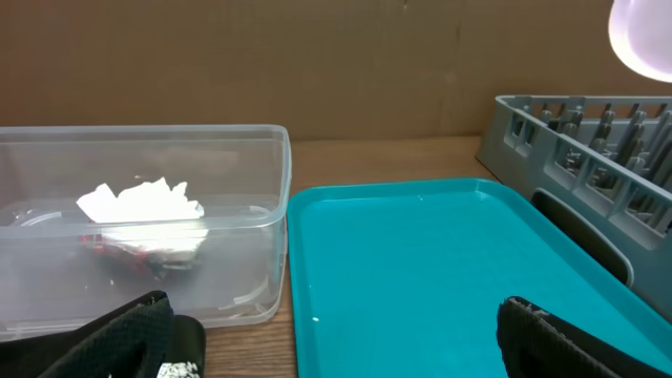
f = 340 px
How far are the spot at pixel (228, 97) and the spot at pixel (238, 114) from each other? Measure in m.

0.034 m.

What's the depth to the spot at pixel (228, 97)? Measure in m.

0.559 m.

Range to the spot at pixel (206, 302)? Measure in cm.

26.7 cm.

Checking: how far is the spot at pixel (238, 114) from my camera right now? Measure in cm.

57.7 cm.

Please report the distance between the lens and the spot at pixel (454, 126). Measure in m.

0.648 m.

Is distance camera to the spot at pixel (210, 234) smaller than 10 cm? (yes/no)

No.

